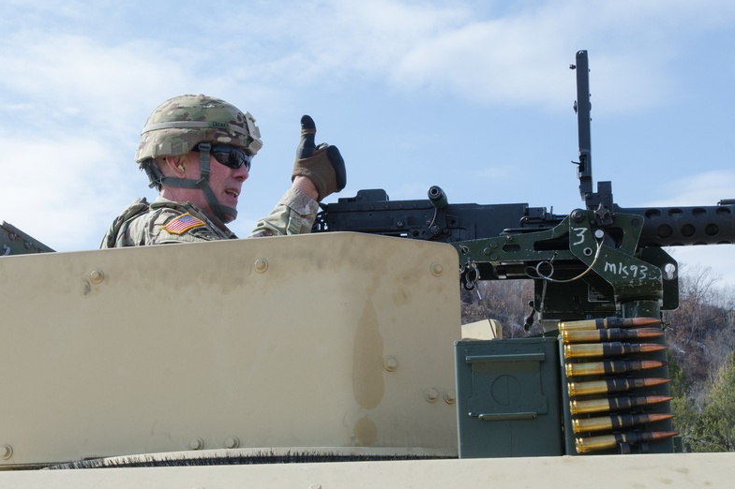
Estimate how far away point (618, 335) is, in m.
3.199
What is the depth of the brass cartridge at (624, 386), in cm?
311.5
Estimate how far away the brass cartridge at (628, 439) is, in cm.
306.8
